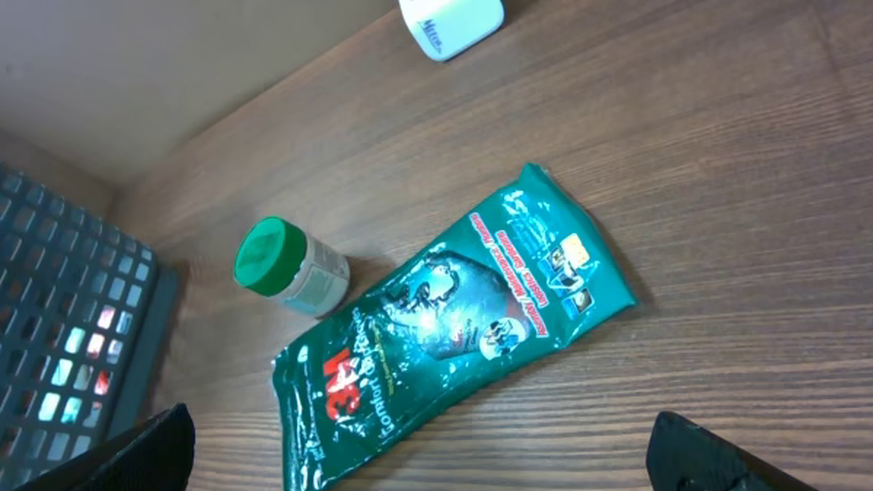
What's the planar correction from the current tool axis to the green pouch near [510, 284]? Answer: 60mm right, 77mm down.
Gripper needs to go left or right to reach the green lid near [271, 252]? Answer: Left.
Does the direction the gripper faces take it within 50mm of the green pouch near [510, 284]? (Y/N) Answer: N.
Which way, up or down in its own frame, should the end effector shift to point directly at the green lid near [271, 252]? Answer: Down.
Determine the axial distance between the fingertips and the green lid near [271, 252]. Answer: 276mm.
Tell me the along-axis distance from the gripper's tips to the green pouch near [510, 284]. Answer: 214mm.
